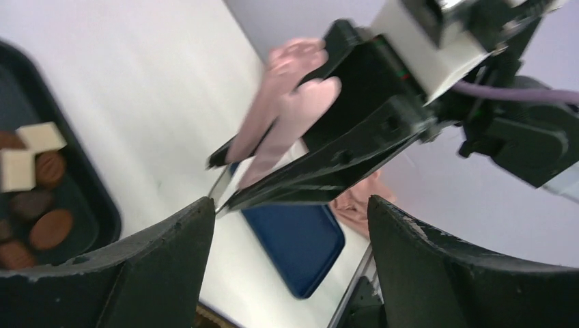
For the black tray at (x=29, y=107) to reach the chocolate at (x=51, y=229), which vertical direction in the image does it need to move? Format: JSON
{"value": "down"}

Would moving the gripper left take it away from the black tray at (x=29, y=107)? Format: JSON
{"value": false}

Considering only the image, should the chocolate at (x=51, y=229) be slid left or right to align with the gripper? Format: JSON
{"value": "right"}

